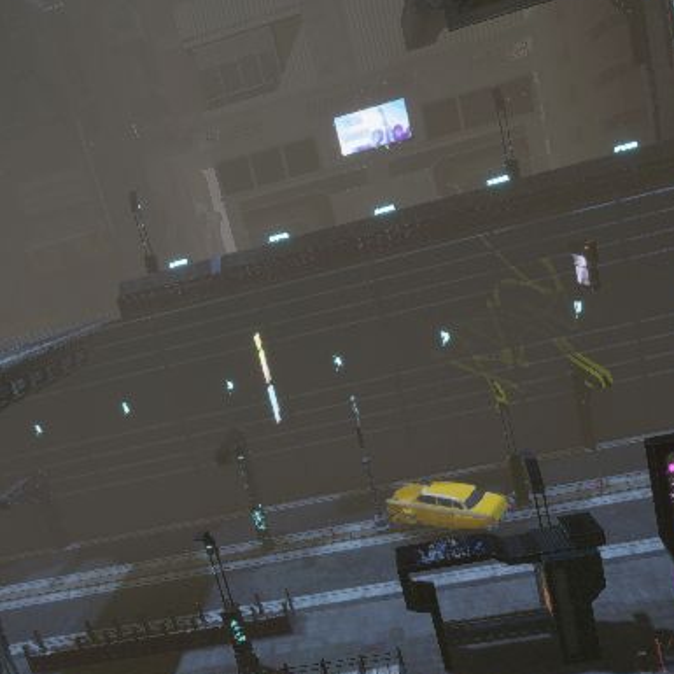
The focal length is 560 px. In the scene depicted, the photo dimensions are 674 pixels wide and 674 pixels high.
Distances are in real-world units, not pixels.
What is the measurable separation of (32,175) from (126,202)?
7.86 m

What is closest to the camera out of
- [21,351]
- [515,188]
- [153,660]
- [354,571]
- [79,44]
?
[153,660]

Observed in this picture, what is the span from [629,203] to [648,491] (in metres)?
13.2

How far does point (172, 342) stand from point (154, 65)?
92.0 ft

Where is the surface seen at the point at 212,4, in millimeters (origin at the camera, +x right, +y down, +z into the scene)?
(-9149, -24259, 40279)

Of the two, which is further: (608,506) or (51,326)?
(51,326)

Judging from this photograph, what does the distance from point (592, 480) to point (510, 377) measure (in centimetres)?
606

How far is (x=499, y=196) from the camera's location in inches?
1114

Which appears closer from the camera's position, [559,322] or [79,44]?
[559,322]

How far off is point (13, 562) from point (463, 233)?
3149cm

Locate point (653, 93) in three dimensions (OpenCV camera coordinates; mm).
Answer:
(16391, -12692, 30190)

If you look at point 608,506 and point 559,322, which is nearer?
point 608,506

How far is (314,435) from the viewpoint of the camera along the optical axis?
3041cm

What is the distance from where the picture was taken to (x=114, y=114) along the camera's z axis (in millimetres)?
43253

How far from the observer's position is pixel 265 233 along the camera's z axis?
43373mm

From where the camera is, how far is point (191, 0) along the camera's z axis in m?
40.6

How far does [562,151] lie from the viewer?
48253mm

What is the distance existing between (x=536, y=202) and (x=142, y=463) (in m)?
25.2

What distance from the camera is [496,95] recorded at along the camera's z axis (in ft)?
97.2

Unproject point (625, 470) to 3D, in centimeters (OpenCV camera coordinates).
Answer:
(1327, 614, 2679)

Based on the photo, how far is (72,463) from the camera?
31.3m

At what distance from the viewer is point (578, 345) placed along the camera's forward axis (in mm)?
28922

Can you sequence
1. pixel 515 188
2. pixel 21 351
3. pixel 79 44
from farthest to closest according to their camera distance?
pixel 79 44 > pixel 515 188 > pixel 21 351
